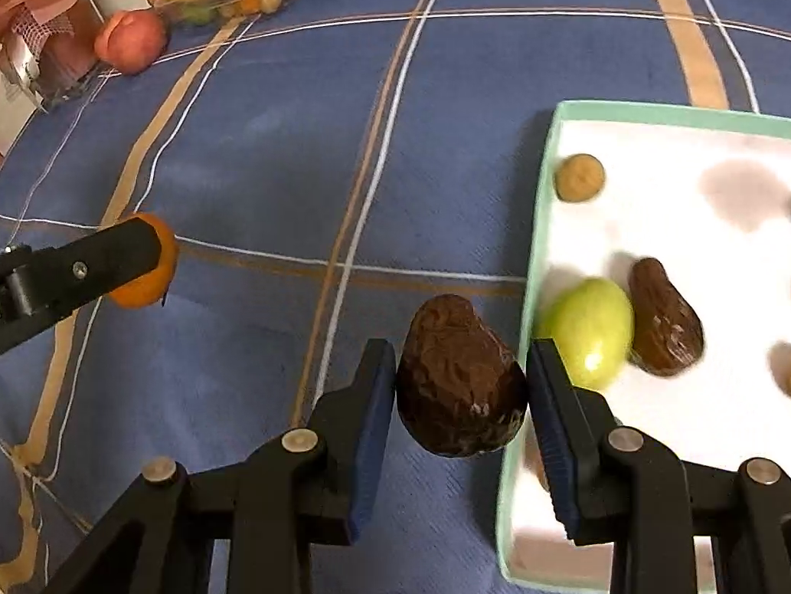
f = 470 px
How wide does the dark wrinkled fruit at pixel [459, 384] measure? Give it in centimetres.
Answer: 3.2 cm
What distance is the dark wrinkled fruit at pixel [459, 384] from the camera at? Give it in centimetres.
Answer: 10.6 cm
